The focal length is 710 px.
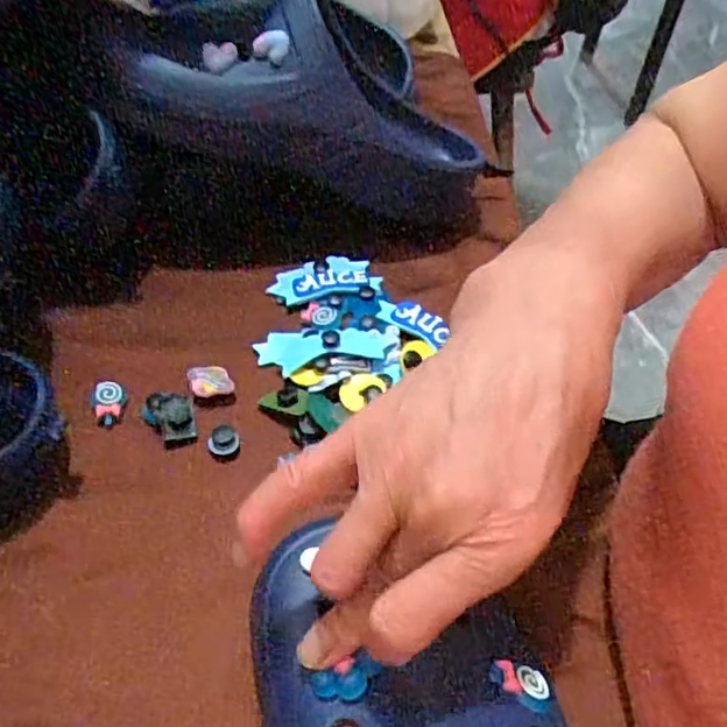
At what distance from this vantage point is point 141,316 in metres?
0.426

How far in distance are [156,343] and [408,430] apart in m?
0.248

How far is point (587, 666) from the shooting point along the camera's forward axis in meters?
0.309

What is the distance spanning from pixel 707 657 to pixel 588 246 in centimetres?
14.4

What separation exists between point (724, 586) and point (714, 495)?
27 millimetres

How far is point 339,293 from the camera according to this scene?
1.407 ft

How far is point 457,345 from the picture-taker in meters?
0.236

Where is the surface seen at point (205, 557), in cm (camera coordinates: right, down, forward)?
(-7.6, 9.3, 33.9)

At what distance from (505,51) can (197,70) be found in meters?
0.634

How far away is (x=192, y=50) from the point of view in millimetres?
394

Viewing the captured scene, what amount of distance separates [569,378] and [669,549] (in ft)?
0.260

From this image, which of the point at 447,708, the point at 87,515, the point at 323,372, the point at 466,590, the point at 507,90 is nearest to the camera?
the point at 466,590

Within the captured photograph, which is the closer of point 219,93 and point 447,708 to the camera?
point 447,708

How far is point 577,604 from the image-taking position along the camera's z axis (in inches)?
12.72

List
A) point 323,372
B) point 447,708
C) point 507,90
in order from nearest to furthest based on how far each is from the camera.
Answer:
point 447,708, point 323,372, point 507,90

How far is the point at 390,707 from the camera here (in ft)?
0.784

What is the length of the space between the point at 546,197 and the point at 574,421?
1.681m

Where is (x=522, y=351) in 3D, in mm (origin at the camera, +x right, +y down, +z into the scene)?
(52, -4, 230)

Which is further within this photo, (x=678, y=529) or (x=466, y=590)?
(x=678, y=529)

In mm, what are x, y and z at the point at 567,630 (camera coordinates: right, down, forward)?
(92, 121, 318)

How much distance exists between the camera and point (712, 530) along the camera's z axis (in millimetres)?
222

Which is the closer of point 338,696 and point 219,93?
point 338,696

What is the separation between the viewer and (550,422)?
21.5 cm
